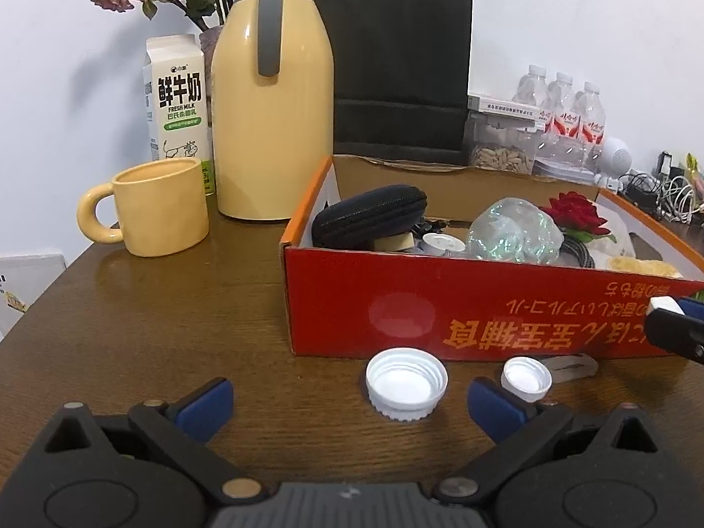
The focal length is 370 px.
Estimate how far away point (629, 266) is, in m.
0.212
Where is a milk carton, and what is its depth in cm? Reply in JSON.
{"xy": [176, 102], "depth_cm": 38.8}
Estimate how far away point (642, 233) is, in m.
0.285
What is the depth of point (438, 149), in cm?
49.3
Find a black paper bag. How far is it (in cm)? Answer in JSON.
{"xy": [398, 61], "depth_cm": 43.4}
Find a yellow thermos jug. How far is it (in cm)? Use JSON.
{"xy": [271, 91], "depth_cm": 31.8}
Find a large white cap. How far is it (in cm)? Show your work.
Location: (406, 389)
Edge pixels: (365, 384), (447, 384)
Span in pixels = 447 − 365 = 82 px
Actual span ≈ 4.1 cm
Depth = focal length × actual span ÷ span in pixels = 370 × 4.1 ÷ 82 = 18.5 cm
